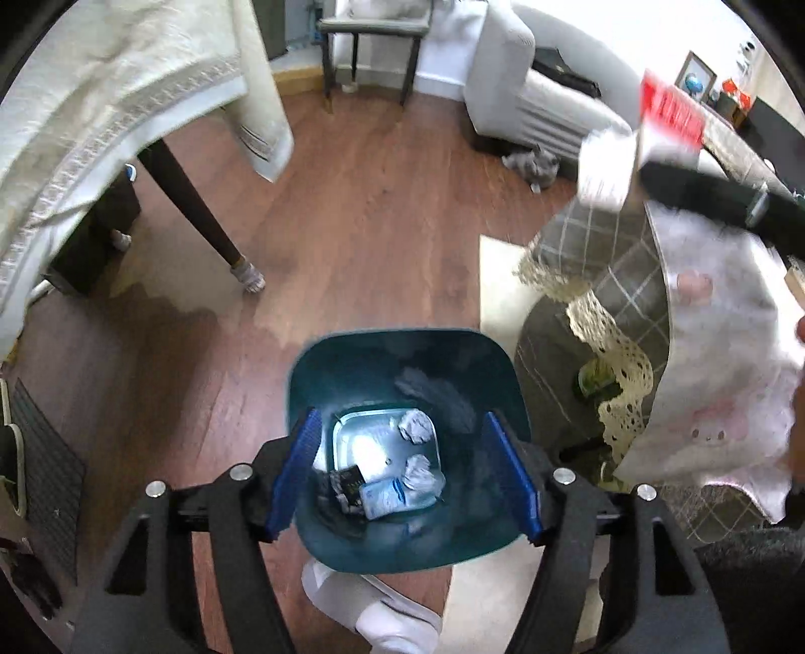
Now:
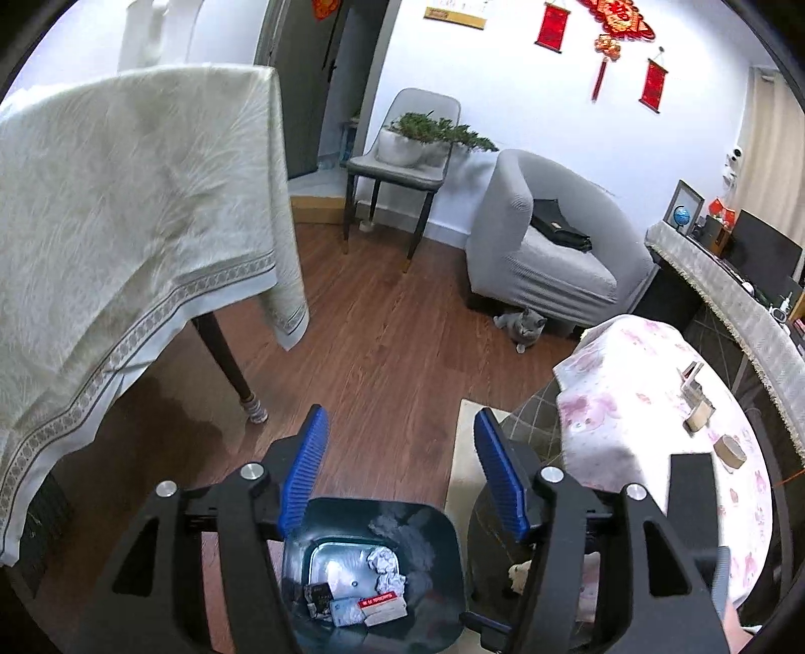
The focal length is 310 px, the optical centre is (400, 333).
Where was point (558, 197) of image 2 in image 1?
[559, 47]
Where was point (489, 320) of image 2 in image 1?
[497, 160]
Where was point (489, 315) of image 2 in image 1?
[496, 155]
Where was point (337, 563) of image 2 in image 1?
[365, 438]
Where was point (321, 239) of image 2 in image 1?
[303, 106]
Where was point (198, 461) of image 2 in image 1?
[195, 353]
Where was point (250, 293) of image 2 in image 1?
[213, 103]
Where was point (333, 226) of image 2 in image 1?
[313, 93]
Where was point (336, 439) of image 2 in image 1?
[345, 291]
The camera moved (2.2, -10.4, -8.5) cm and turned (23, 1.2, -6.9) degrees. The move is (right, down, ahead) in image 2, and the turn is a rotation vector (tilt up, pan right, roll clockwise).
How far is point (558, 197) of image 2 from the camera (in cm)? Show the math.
Match in image 1: (559, 47)
Lens distortion: too large to triangulate
Depth ≈ 129.3 cm
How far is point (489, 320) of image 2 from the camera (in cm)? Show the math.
Match in image 1: (497, 160)
Lens distortion: too large to triangulate
Depth ≈ 123.9 cm
